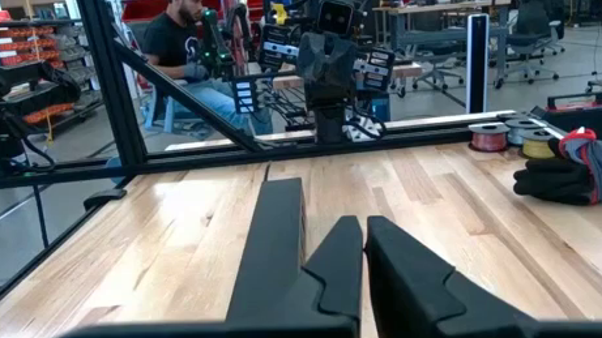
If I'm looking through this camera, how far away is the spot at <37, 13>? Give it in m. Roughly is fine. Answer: 4.62
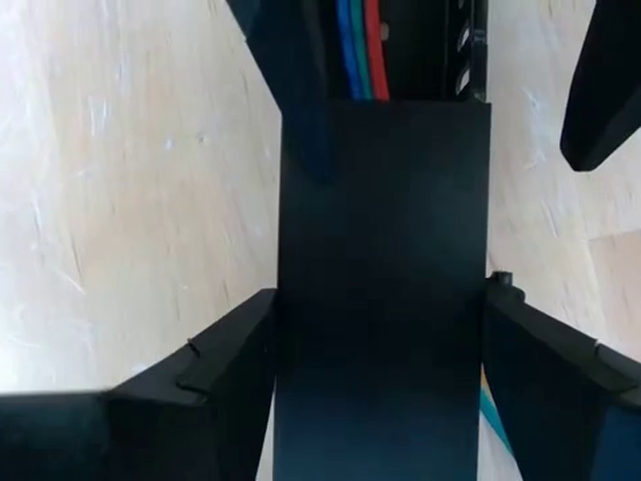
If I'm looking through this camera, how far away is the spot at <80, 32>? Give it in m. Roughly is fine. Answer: 0.15
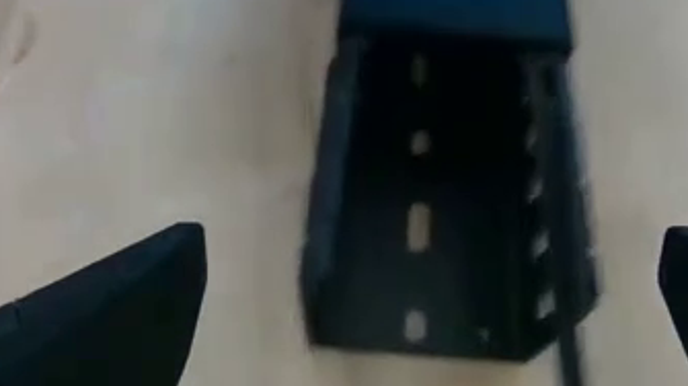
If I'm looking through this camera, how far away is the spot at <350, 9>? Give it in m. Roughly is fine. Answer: 0.14
